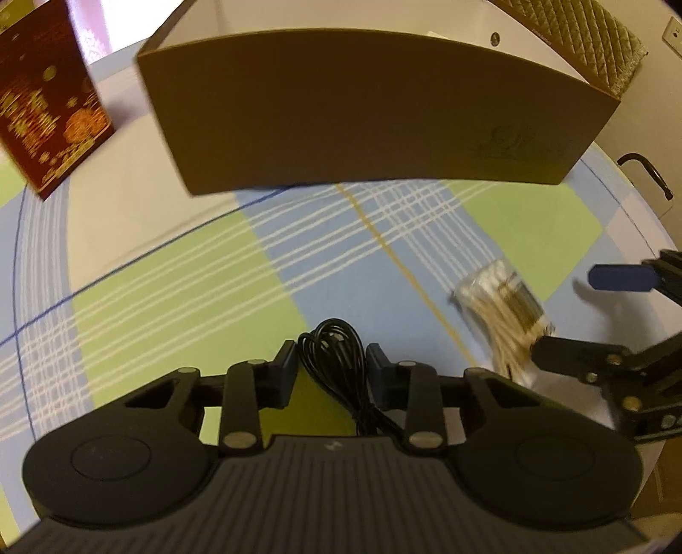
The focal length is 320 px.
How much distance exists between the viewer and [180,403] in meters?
0.073

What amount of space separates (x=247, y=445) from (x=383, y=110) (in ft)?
0.585

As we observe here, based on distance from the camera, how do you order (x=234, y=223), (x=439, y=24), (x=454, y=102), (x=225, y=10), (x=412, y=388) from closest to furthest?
(x=412, y=388) < (x=454, y=102) < (x=234, y=223) < (x=225, y=10) < (x=439, y=24)

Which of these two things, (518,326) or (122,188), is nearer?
(518,326)

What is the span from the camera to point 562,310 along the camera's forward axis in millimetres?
191

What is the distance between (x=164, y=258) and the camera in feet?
0.628

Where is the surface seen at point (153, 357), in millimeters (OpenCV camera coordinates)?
(-107, 51, 162)

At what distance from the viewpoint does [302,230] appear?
20.7cm

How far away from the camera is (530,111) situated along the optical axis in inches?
6.60

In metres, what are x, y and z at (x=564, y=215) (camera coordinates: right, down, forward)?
(0.214, -0.052, 0.234)

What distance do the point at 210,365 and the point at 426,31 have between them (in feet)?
1.422

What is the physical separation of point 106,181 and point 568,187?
0.442 m

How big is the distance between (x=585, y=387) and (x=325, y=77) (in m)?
0.263

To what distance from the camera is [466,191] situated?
0.233m

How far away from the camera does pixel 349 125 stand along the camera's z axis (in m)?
0.177

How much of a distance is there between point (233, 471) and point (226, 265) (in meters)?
0.157

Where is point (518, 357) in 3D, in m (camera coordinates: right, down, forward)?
(0.101, 0.047, 0.148)

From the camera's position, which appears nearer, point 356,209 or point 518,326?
point 518,326

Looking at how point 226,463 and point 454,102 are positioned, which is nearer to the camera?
point 226,463

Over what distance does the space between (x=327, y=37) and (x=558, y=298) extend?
0.229 m

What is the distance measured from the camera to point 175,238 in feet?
0.652

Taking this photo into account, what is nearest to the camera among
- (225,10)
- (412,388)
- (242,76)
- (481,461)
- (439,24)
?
(481,461)

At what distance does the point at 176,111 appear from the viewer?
0.478 feet
